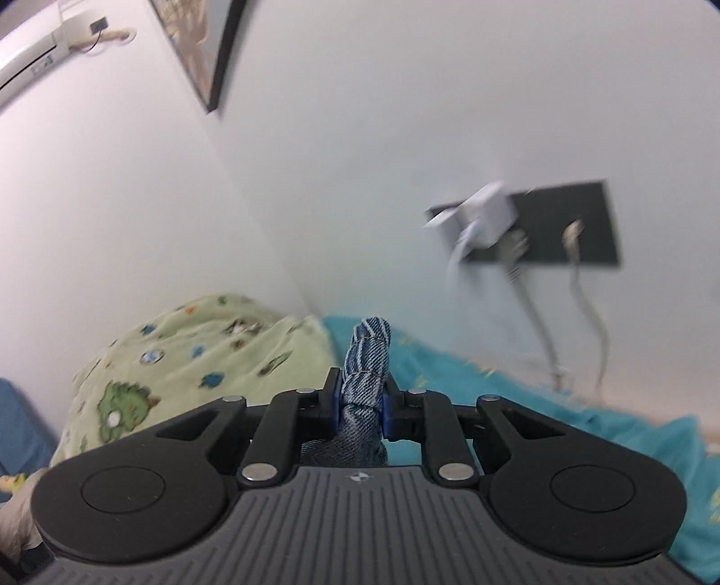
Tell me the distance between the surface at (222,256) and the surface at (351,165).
82.0 centimeters.
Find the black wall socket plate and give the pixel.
(544,213)
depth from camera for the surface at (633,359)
27.6 centimeters.
